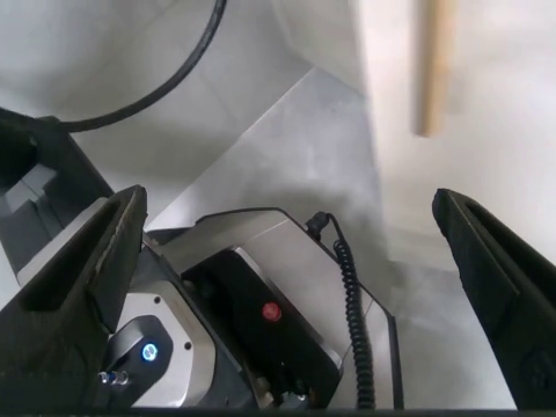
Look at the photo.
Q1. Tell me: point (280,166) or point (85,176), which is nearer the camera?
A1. point (85,176)

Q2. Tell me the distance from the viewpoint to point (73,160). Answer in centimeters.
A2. 48.4

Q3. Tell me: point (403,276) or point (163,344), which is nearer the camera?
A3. point (163,344)

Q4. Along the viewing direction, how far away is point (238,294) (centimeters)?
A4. 59.5

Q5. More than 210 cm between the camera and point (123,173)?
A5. no

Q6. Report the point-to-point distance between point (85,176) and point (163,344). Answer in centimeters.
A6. 23.6

